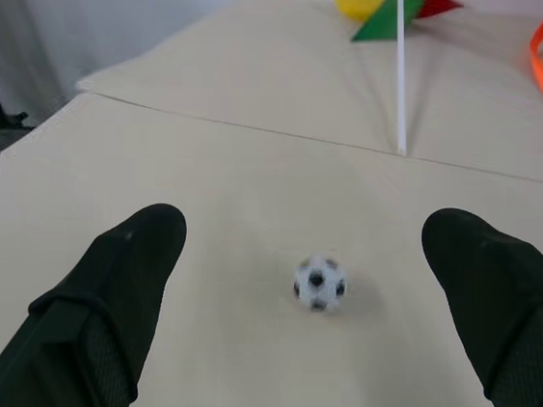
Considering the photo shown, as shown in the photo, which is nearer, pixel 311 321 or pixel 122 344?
pixel 122 344

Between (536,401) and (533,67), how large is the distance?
0.383 metres

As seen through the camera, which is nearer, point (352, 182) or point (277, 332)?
point (277, 332)

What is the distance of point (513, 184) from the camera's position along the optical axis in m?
0.225

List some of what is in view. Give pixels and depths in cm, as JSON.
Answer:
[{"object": "soccer ball", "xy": [319, 284], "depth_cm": 17.1}]

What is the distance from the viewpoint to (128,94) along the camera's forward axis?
337 mm

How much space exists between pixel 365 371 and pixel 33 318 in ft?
0.391

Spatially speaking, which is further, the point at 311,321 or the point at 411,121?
the point at 411,121

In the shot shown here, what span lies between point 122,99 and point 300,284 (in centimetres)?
24.5

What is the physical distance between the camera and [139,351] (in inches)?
2.99

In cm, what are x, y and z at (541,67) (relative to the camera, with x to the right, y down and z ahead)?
(24.5, -12.3, 33.6)

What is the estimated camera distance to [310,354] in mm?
149

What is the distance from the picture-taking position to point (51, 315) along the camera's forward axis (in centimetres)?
6.1

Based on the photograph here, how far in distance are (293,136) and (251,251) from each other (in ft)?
0.380

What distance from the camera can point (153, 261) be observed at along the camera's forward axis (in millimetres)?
87

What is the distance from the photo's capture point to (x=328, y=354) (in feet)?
0.490

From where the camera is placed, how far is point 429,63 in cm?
36.9

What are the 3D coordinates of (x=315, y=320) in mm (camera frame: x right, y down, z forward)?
(19, 50, 160)
